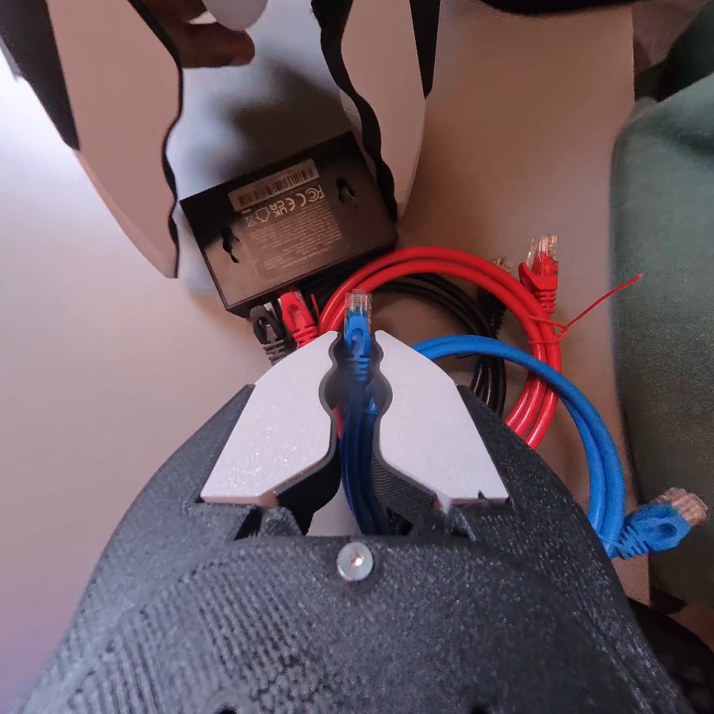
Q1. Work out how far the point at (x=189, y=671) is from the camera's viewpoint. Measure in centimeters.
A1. 3.9

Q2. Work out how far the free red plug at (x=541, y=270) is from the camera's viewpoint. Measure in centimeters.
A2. 15.0

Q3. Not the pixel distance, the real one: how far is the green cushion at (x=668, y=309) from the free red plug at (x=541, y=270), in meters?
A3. 0.085

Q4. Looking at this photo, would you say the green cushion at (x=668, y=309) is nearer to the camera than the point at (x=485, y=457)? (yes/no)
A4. no

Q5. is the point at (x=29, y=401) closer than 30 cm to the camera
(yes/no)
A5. yes

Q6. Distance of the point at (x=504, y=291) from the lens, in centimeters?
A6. 14.7

